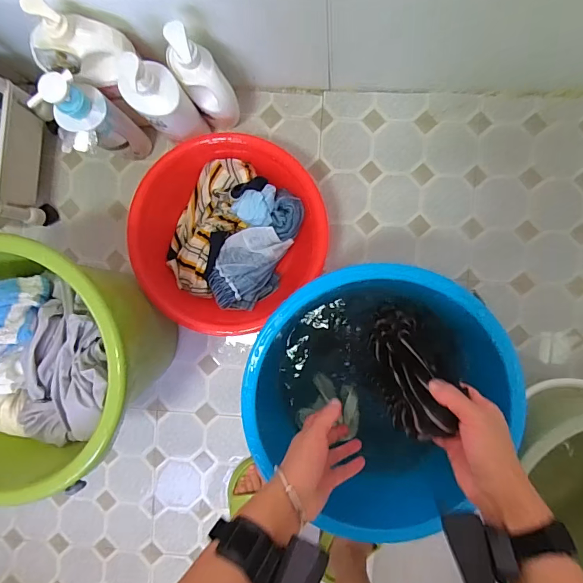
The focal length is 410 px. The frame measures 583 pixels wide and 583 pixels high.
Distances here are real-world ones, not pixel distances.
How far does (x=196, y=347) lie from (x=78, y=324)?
290 millimetres

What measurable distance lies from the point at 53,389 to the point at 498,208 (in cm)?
80.0

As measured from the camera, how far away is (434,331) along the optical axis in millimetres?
588

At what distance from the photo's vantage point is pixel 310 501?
1.321 feet

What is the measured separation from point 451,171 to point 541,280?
265mm

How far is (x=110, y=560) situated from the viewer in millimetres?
855

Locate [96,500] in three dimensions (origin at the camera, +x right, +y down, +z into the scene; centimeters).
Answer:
(-40.2, 43.0, 84.6)

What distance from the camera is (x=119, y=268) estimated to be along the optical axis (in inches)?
31.77

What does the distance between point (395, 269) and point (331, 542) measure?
1.954 feet

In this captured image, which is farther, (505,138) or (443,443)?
(505,138)

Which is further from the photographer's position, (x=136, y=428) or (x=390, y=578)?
(x=390, y=578)

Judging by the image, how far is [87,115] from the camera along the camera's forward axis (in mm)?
619

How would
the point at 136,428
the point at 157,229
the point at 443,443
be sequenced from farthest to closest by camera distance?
the point at 136,428 → the point at 157,229 → the point at 443,443

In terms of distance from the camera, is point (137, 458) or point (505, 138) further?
point (137, 458)

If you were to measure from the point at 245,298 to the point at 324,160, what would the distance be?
307 mm

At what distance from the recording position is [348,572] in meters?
0.688

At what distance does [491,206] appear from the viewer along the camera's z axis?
2.490 feet

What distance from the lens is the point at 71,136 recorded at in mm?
638

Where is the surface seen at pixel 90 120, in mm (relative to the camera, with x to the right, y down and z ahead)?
(-306, -261, 622)

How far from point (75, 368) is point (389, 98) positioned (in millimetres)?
708

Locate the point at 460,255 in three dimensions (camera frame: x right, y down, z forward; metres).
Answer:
(0.321, -0.068, 0.767)

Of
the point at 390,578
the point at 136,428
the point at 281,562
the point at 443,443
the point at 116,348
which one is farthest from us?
the point at 390,578

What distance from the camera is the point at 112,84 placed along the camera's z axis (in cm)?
62.2
